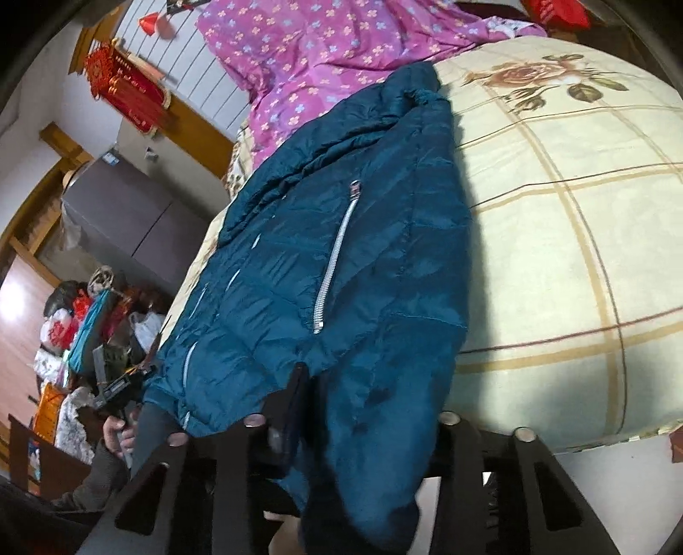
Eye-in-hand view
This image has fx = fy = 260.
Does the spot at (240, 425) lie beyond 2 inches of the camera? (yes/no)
yes
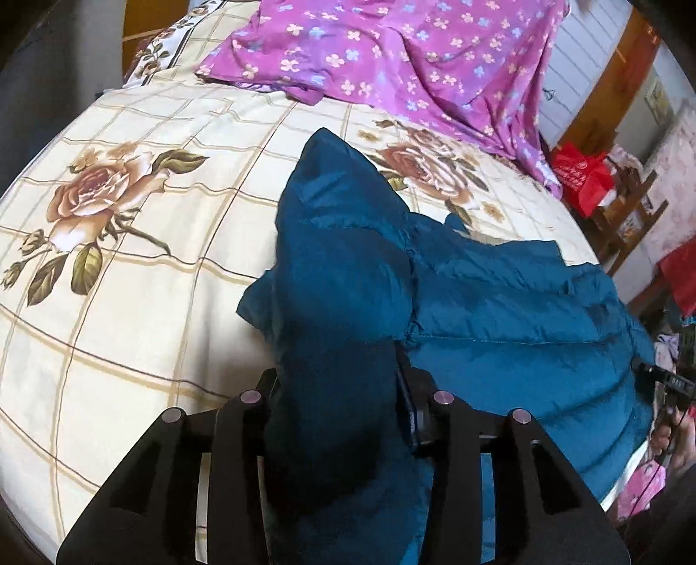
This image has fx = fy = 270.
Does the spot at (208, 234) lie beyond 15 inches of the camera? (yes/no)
no
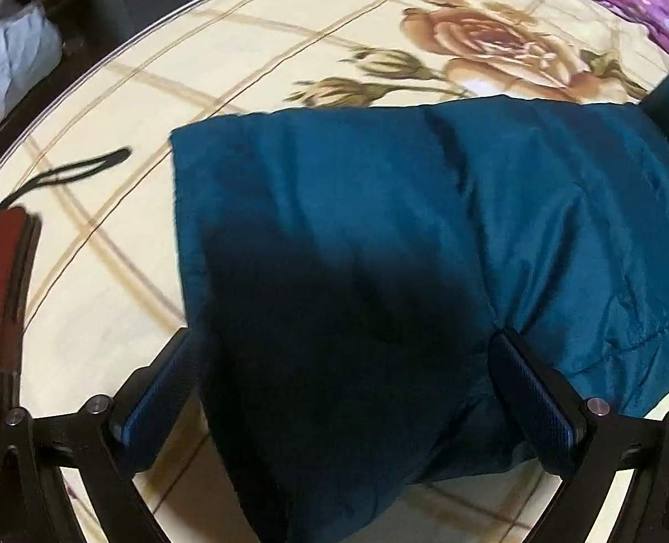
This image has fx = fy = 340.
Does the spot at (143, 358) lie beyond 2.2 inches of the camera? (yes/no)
yes
